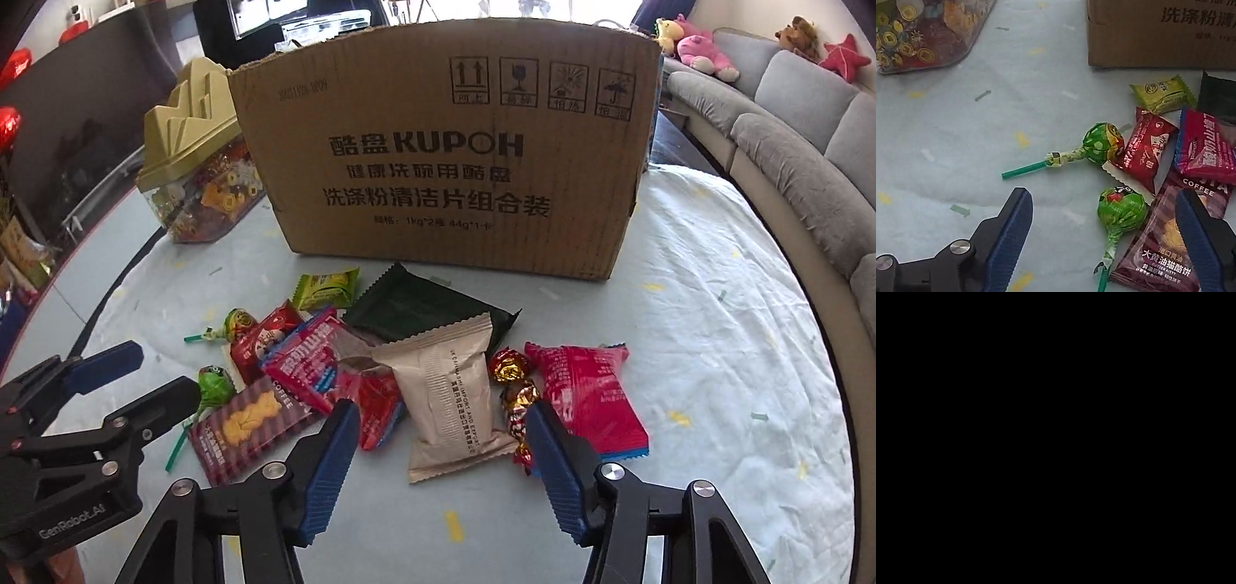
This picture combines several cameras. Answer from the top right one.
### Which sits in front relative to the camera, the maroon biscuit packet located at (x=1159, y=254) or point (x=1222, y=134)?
maroon biscuit packet located at (x=1159, y=254)

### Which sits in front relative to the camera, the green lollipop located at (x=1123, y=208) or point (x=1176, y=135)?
green lollipop located at (x=1123, y=208)

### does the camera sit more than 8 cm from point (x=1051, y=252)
Yes

